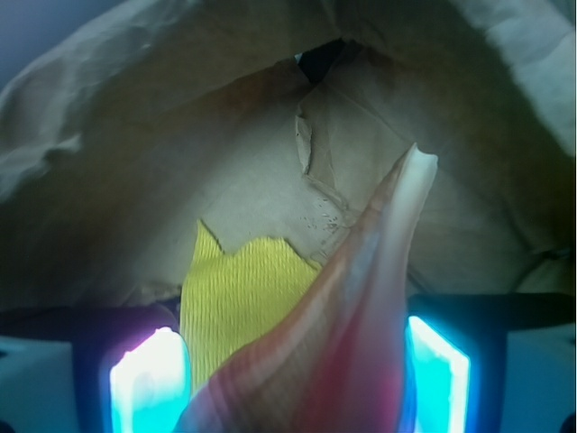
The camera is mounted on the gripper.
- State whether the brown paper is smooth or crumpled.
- Crumpled
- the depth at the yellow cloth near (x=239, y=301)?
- 14.7 centimeters.
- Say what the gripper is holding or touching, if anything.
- It appears to be holding a pinkish, tapered object with a pale tip between its fingers.
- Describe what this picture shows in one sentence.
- A gripper with brightly glowing fingers is inside or over a crumpled brown paper bag, with a pinkish, tapered object with a pale tip in front and a ridged yellow piece of material behind it.
